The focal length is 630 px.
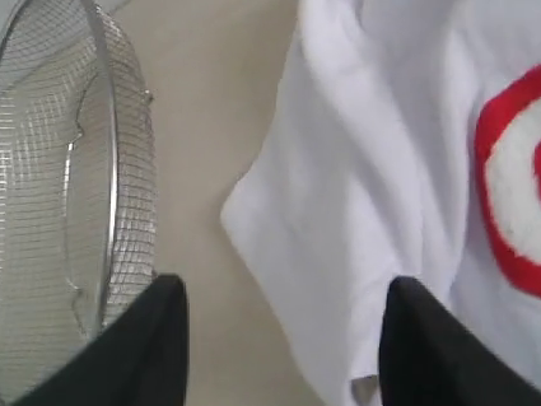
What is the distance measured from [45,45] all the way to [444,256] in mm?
380

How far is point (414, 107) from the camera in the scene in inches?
10.88

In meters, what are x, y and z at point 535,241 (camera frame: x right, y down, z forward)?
(0.098, 0.014, 0.232)

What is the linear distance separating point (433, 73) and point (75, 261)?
0.34 m

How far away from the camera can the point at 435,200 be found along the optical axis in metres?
0.27

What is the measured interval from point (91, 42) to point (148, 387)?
440 mm

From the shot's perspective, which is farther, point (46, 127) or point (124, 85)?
point (46, 127)

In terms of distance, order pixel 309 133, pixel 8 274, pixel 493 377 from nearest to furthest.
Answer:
pixel 493 377 < pixel 309 133 < pixel 8 274

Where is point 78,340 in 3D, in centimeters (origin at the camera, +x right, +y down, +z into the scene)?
(-14.1, 10.1, 47.9)

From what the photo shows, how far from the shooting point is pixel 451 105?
0.854 feet

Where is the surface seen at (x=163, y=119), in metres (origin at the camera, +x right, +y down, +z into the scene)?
(-0.074, -0.058, 0.434)

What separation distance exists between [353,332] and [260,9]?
0.20 metres

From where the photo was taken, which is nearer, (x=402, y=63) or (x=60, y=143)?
(x=402, y=63)

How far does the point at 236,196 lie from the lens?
358 mm

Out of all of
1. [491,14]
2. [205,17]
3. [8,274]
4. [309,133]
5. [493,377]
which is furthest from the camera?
[8,274]

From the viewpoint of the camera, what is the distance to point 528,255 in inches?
9.18

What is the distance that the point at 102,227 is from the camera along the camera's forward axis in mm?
479

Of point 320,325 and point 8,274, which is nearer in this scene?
point 320,325

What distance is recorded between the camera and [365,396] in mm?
284

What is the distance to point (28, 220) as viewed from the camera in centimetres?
51.8

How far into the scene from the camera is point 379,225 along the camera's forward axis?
0.28m

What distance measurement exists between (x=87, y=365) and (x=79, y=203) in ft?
1.45

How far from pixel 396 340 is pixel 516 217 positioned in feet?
0.49
